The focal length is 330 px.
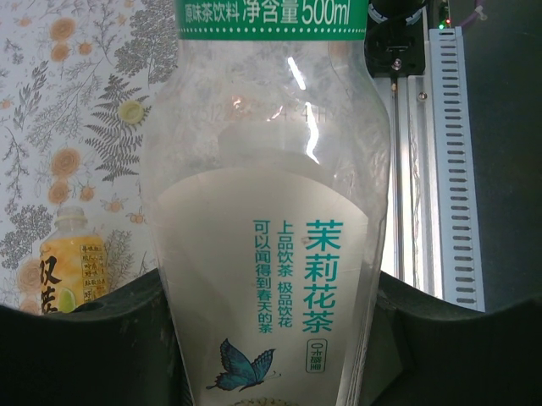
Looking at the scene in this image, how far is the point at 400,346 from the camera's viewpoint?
68mm

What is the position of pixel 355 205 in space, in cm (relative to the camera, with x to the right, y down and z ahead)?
(1.7, 0.0, 6.3)

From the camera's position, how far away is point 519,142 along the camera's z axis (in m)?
0.38

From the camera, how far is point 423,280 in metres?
0.35

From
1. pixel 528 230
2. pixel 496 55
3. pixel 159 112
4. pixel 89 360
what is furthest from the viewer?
pixel 496 55

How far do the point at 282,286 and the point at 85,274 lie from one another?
33.5cm

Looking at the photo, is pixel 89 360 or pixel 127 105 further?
pixel 127 105

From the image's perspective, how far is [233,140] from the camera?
63 mm

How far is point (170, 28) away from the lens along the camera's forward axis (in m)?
0.47

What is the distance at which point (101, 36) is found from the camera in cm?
47.7

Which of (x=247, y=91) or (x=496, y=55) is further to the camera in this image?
(x=496, y=55)

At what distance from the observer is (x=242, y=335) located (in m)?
0.08

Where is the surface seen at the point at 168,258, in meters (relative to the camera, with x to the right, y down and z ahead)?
(-0.023, 0.013, 0.076)

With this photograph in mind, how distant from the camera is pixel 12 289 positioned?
39.7 centimetres

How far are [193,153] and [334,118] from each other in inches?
1.12

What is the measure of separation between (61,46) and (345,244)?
1.884 ft

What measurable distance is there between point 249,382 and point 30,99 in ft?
1.77

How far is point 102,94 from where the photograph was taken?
1.483 ft

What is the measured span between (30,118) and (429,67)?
1.762 ft

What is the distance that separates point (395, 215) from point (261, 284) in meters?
0.34

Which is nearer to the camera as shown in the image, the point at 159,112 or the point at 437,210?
the point at 159,112

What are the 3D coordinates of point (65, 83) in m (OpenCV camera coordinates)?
(-0.285, -0.170, 0.464)

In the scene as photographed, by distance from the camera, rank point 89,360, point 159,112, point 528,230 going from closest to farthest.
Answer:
1. point 89,360
2. point 159,112
3. point 528,230
